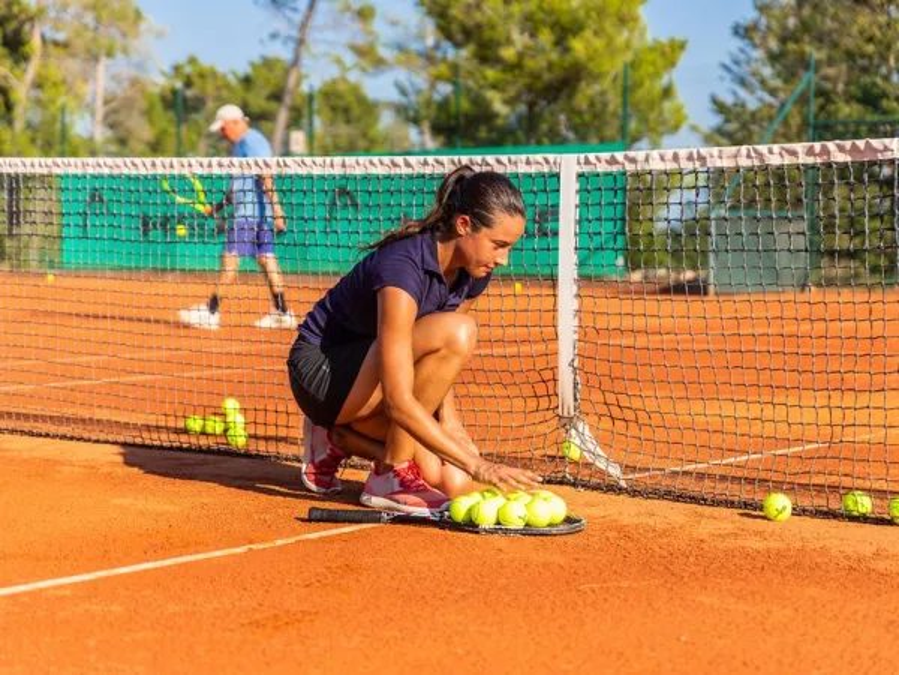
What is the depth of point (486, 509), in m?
5.20
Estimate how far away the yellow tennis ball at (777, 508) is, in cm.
548.6
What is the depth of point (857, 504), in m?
5.59
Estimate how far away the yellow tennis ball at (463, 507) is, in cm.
527.0
